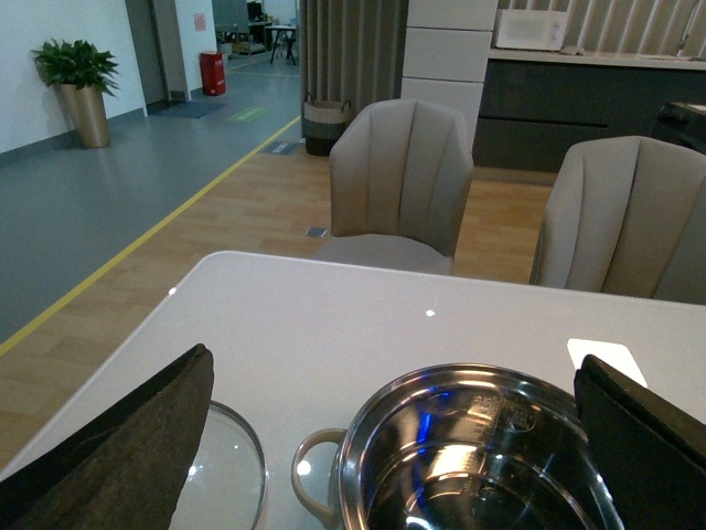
Input: Sideways and up-down adjustment to point the claw at the pot at x=457, y=446? (Unit: centimetres) Answer in a sentence.
Output: Shift 9 cm right and 27 cm down.
Input: Question for the scene: gripper goes 40 cm ahead in its facing direction — is the pot at x=457, y=446 still beyond it?
Output: Nope
